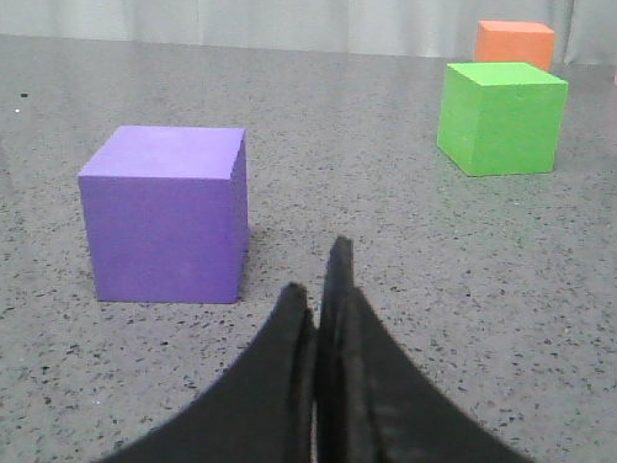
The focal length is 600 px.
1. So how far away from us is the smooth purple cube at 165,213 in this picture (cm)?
About 24.6 centimetres from the camera.
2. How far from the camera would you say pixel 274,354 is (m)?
Around 0.094 metres.
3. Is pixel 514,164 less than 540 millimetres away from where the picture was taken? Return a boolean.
true
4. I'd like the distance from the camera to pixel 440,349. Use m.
I'd say 0.241 metres.
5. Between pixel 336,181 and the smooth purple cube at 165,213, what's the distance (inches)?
Approximately 6.3 inches.
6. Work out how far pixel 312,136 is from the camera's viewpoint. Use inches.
That's 18.2 inches.
